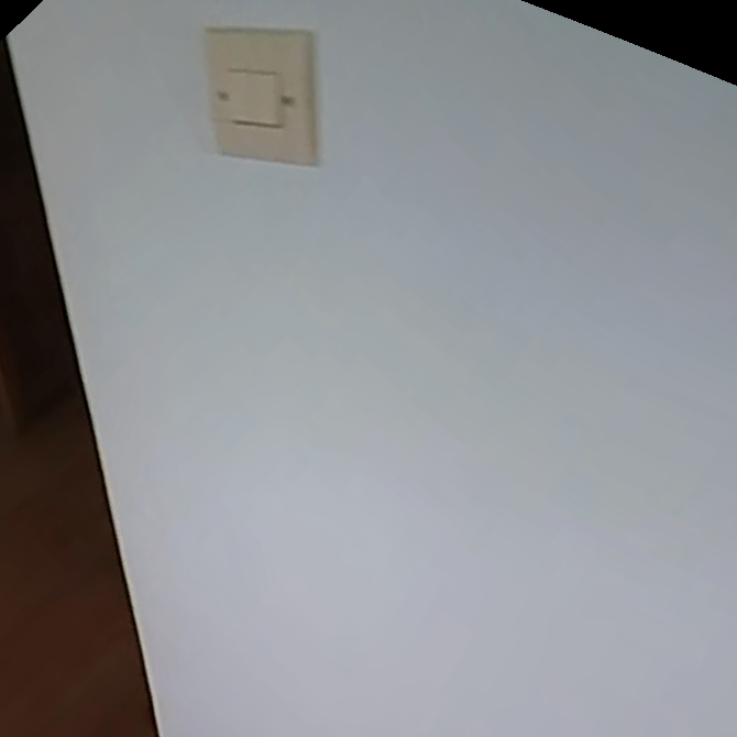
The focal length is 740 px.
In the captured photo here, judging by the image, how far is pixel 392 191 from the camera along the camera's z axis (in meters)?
0.451

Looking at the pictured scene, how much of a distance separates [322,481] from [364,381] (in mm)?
155

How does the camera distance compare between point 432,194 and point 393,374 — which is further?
point 393,374

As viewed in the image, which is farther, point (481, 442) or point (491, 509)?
point (491, 509)

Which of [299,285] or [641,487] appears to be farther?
[299,285]

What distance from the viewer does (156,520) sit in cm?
83.6

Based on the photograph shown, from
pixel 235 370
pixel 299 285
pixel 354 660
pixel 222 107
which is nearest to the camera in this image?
pixel 222 107

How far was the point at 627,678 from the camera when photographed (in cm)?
63.4

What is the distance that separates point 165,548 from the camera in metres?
0.853

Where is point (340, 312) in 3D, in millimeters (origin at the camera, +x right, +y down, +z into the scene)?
(-21, -42, 568)

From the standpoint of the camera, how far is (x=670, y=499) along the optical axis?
462mm

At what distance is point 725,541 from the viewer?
0.476 metres

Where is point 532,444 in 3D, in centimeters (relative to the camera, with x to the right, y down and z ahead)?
(11.0, 5.1, 49.6)

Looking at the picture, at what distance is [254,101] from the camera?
1.682 feet

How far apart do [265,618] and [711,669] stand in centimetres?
47.1

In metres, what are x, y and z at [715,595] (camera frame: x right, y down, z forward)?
(0.245, 0.160, 0.525)

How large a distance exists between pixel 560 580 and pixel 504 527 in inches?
2.52

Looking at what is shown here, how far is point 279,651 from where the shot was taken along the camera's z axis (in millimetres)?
858

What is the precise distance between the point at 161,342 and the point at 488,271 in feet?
1.362

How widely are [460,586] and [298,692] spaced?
310mm

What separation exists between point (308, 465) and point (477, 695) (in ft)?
0.971

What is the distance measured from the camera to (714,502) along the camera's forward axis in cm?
44.6

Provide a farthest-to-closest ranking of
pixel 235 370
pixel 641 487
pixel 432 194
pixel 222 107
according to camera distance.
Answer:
pixel 235 370 > pixel 222 107 > pixel 641 487 > pixel 432 194
